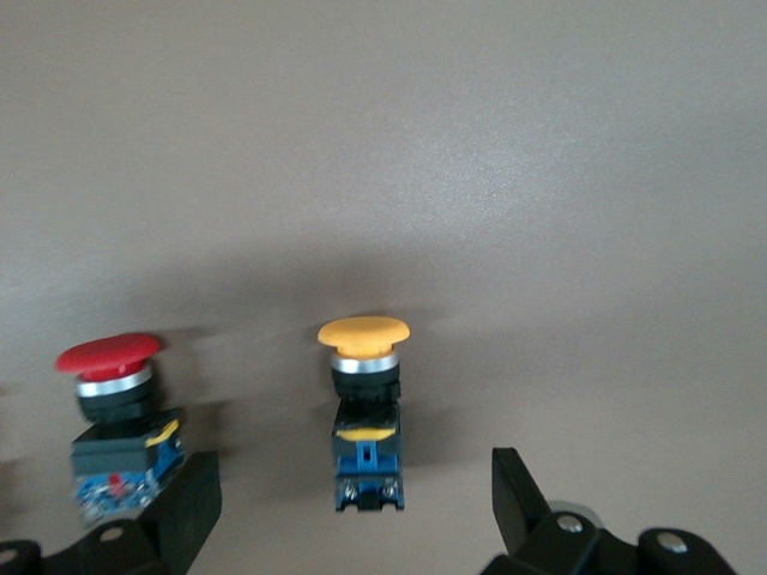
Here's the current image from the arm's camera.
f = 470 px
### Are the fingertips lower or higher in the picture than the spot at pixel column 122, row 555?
Higher

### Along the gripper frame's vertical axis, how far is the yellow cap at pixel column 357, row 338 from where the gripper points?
3.5 centimetres up

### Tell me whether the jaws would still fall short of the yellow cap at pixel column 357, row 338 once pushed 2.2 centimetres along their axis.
Yes

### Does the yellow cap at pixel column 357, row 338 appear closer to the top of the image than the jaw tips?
Yes

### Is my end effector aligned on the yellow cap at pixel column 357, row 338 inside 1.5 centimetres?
No

